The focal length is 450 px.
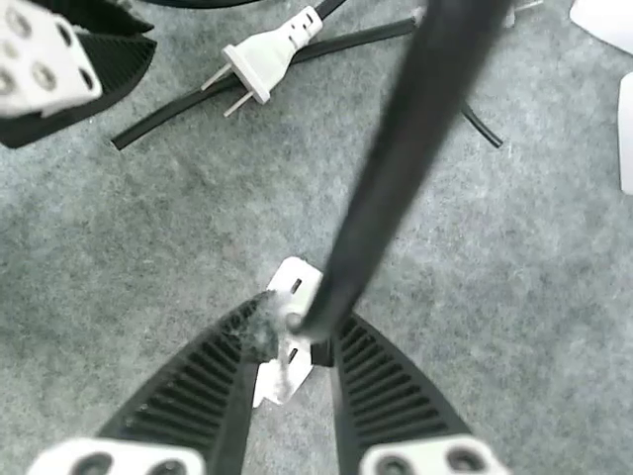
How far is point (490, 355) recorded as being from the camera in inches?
7.28

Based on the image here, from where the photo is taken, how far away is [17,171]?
0.176m

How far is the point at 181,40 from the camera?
0.188 metres

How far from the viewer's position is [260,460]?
0.180 meters

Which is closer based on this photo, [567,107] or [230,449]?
[230,449]

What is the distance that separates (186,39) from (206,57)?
0.011 meters

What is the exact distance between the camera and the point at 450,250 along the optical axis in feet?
0.610

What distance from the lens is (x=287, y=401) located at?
0.593ft

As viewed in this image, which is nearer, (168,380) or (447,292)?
(168,380)

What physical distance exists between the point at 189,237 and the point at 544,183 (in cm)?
14.8

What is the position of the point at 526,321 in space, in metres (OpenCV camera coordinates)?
(0.089, 0.036, 0.186)

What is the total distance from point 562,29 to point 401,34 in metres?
0.069

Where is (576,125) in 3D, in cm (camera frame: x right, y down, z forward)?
(11.1, -4.5, 18.9)

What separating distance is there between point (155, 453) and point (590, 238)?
0.185 m

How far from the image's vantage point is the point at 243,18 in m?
0.191

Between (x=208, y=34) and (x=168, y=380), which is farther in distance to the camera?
(x=208, y=34)

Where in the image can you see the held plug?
(294, 287)

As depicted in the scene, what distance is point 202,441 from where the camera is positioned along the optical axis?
0.267ft
